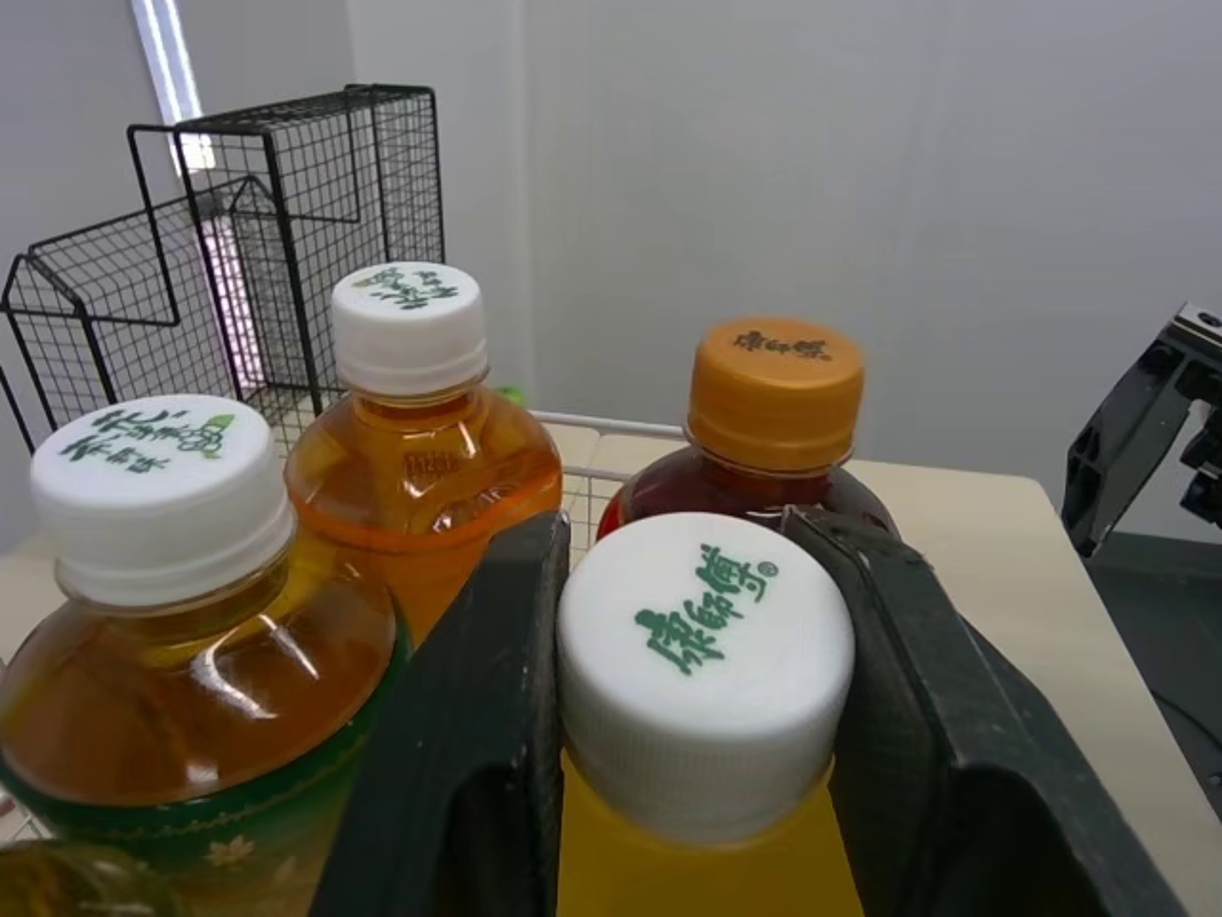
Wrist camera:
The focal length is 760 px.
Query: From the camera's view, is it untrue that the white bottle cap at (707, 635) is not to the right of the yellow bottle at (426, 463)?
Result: yes
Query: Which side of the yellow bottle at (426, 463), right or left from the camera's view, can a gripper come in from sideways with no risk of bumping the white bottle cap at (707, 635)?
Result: left
